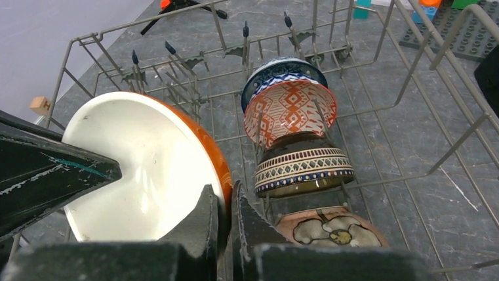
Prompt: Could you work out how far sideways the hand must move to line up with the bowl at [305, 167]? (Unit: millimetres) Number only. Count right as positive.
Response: 75

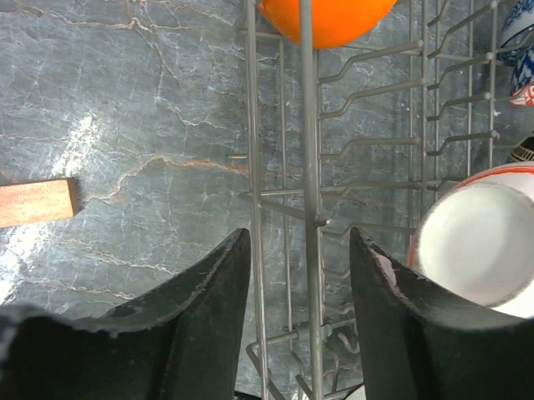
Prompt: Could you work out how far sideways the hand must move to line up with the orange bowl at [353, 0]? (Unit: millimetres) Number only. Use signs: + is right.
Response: 30

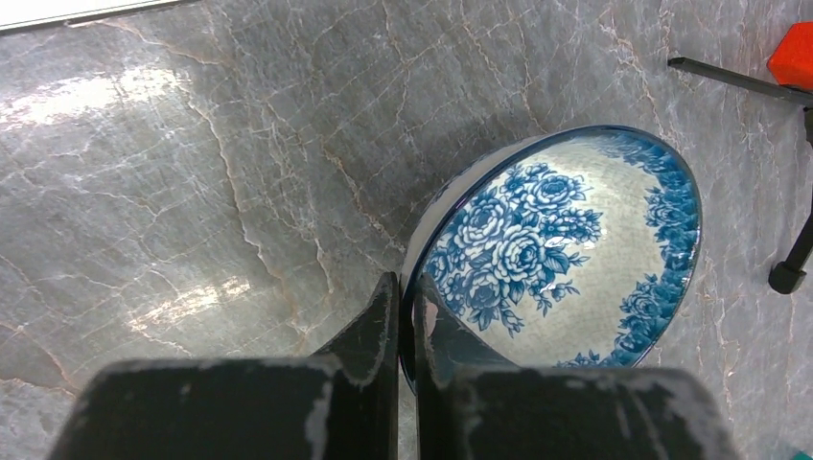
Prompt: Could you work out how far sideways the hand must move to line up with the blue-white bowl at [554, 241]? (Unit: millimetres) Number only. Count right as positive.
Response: 63

